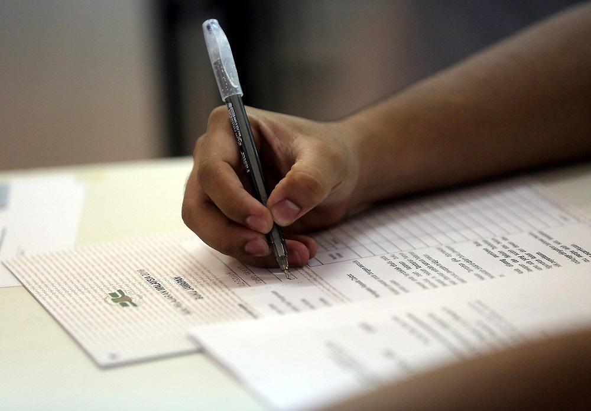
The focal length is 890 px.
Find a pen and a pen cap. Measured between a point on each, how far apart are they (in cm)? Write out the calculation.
Pen: pixel (242, 126), depth ≈ 47.8 cm
Pen cap: pixel (221, 59), depth ≈ 48.6 cm
Gap across the image ≈ 3.9 cm
Depth gap = 48.6 − 47.8 = 0.8 cm
Distance = √(gap across the image² + depth gap²) = √(3.9² + 0.8²) = 4.0 cm
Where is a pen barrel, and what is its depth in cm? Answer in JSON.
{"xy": [255, 170], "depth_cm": 47.2}
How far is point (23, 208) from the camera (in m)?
0.601
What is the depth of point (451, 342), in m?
0.376
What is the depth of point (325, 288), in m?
0.436
